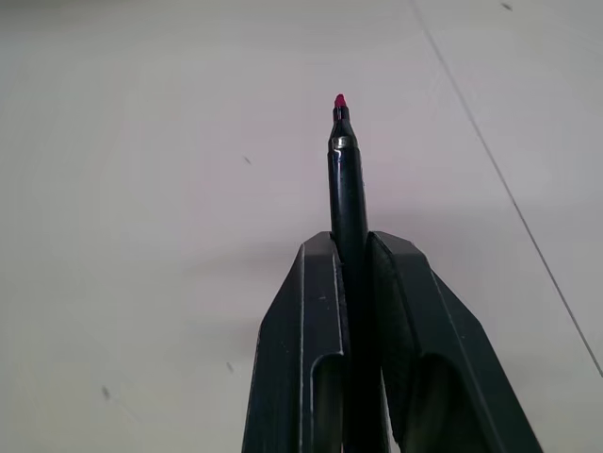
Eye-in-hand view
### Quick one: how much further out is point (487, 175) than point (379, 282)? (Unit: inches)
5.7 in

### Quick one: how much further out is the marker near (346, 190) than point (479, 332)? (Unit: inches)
1.2 in

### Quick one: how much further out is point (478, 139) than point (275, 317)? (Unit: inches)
6.7 in

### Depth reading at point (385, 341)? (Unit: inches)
2.9 in

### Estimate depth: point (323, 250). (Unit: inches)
3.2 in

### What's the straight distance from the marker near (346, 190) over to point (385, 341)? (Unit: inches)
1.5 in

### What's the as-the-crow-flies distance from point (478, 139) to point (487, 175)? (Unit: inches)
1.1 in

